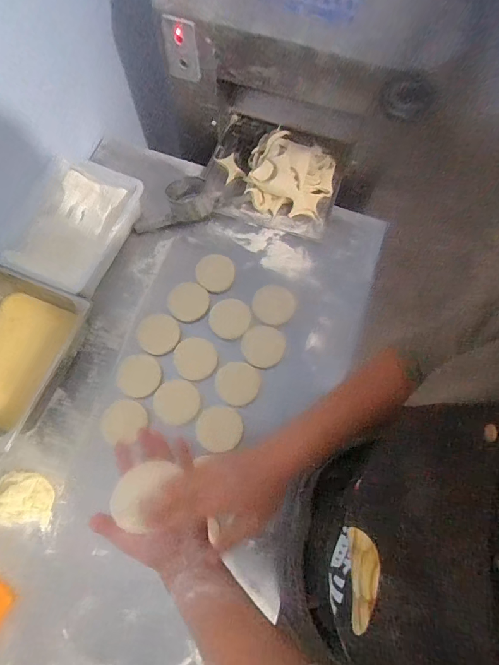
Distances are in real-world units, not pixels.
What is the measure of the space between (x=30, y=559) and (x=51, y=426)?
24.2 cm

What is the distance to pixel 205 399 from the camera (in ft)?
2.577

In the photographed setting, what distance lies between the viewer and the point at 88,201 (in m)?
0.932

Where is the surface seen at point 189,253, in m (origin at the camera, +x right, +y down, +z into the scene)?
(-0.146, -0.194, 0.902)

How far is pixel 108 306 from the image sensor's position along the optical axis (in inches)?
33.62

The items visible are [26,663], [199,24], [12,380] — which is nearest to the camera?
[26,663]

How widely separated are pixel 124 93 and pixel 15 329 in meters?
0.792

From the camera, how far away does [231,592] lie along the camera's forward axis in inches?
16.04

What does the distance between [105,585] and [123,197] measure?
842mm

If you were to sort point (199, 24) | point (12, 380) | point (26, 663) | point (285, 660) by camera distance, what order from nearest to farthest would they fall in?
point (285, 660), point (26, 663), point (199, 24), point (12, 380)

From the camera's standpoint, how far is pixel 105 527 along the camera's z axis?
45.6 cm

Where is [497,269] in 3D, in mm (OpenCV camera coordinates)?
(533, -135, 790)

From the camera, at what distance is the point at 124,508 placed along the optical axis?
44.7cm

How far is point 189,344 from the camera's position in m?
0.832

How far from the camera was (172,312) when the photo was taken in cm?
85.3

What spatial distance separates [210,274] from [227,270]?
0.138 ft

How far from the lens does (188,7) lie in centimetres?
75.5

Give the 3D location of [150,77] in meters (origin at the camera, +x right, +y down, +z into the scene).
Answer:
(-0.272, -0.704, 1.013)

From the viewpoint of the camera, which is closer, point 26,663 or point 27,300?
point 26,663

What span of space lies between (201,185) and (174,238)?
0.505 ft

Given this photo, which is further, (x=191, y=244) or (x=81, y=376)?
(x=191, y=244)

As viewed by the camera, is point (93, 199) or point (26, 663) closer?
point (26, 663)

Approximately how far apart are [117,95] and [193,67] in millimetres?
393
